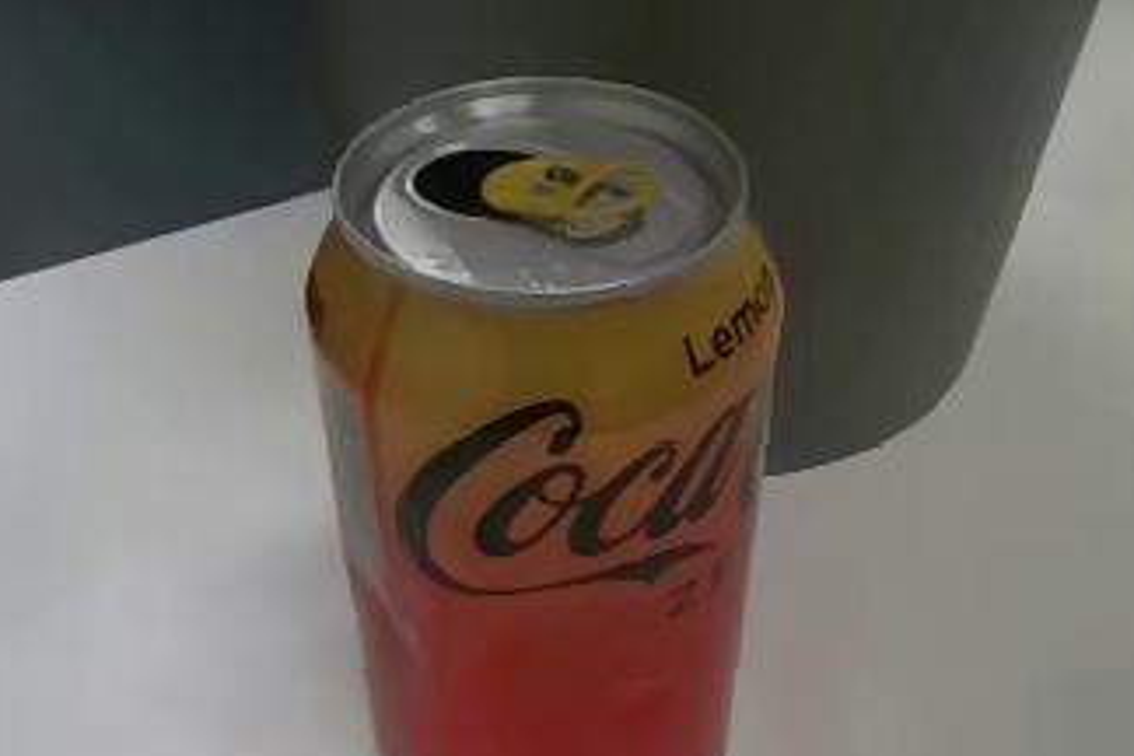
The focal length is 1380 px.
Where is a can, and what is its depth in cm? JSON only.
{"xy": [547, 477], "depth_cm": 17.2}
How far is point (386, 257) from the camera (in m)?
0.17
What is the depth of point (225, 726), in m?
0.27
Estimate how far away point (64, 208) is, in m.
1.72
